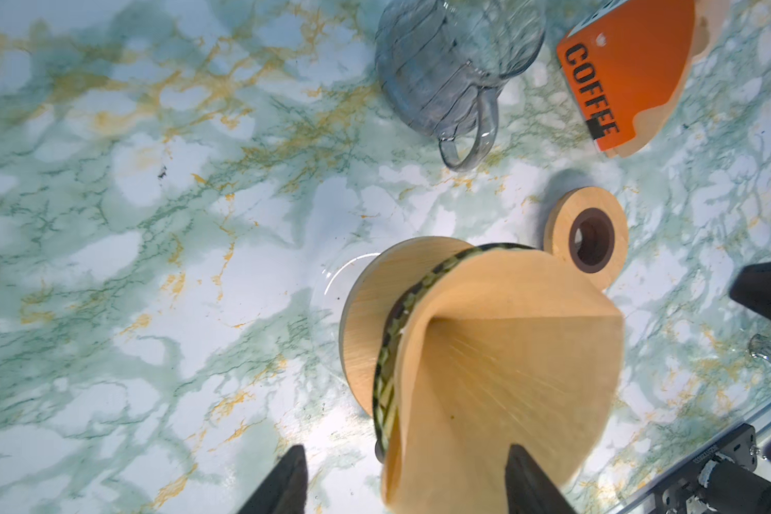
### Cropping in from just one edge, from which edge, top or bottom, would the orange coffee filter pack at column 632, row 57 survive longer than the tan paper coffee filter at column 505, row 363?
bottom

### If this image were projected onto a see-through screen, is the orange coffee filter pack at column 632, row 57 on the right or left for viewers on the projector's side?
right

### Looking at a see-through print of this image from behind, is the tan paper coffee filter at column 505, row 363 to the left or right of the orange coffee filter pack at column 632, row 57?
right

